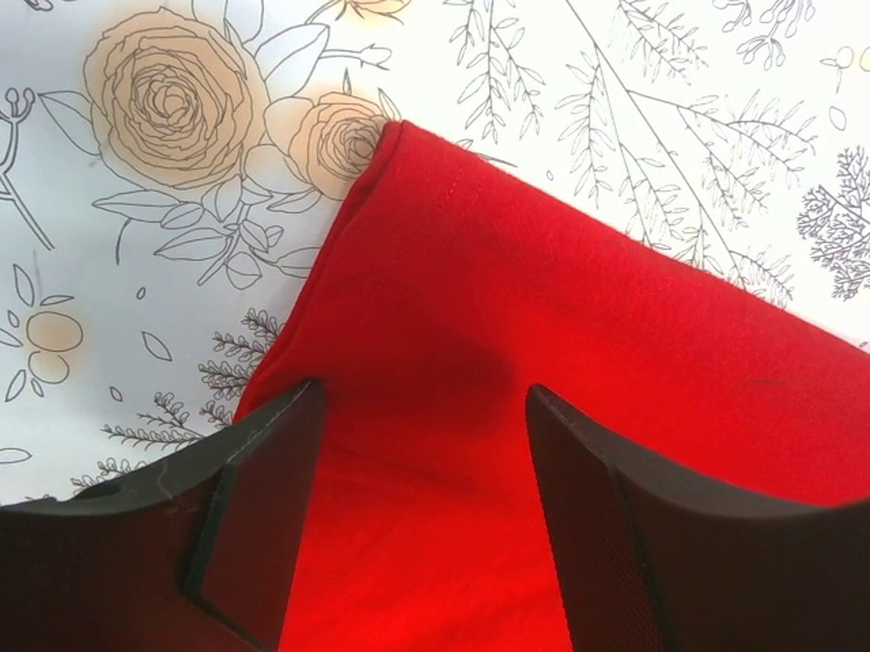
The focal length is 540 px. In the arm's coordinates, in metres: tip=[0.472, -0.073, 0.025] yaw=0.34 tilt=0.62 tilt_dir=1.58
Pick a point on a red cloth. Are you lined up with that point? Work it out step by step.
Red cloth: pixel (460, 288)
Going straight down, the gripper lands at: (417, 391)
Gap right in the picture ~ 0.012 m
Gap up in the picture ~ 0.030 m
Picture right, in the arm's axes = (cos(yaw), sin(yaw)) = (cos(0.34), sin(0.34)) = (0.943, 0.333)
Picture up, in the arm's axes = (-sin(yaw), cos(yaw)) = (-0.333, 0.943)
Move = gap right * picture right + gap up * picture up = 0.012 * (0.943, 0.333) + 0.030 * (-0.333, 0.943) = (0.001, 0.032) m
Target = tip + move = (0.472, -0.073) + (0.001, 0.032) = (0.473, -0.041) m
Length of the move = sqrt(0.001**2 + 0.032**2) = 0.032 m
Lined up (within 0.02 m)? 0.032 >= 0.02, so no
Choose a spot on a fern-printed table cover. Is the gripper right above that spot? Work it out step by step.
Fern-printed table cover: pixel (188, 141)
Going straight down, the gripper lands at: (417, 391)
Gap right in the picture ~ -0.054 m
Gap up in the picture ~ 0.067 m
Picture right, in the arm's axes = (cos(yaw), sin(yaw)) = (cos(0.34), sin(0.34)) = (0.943, 0.333)
Picture up, in the arm's axes = (-sin(yaw), cos(yaw)) = (-0.333, 0.943)
Move = gap right * picture right + gap up * picture up = -0.054 * (0.943, 0.333) + 0.067 * (-0.333, 0.943) = (-0.073, 0.045) m
Target = tip + move = (0.472, -0.073) + (-0.073, 0.045) = (0.399, -0.028) m
Length of the move = sqrt((-0.073)**2 + 0.045**2) = 0.086 m
Lined up (within 0.02 m)? 0.086 >= 0.02, so no
